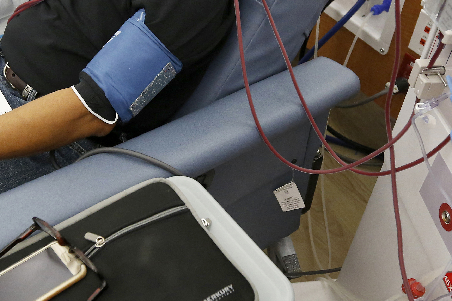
the blue blood pressure cuff est. width - 14.8 cm.
farther item, the white smartphone vs the blue blood pressure cuff - The blue blood pressure cuff.
range to the eyeglasses near 5,251 - 60.9 cm.
